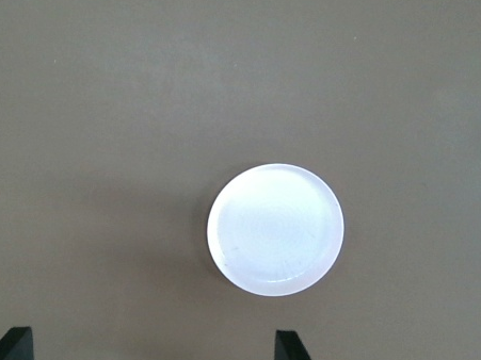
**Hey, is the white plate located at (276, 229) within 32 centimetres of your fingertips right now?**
No.

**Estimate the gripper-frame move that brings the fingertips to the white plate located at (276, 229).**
Right 14.2 centimetres; down 4.2 centimetres; forward 40.4 centimetres.

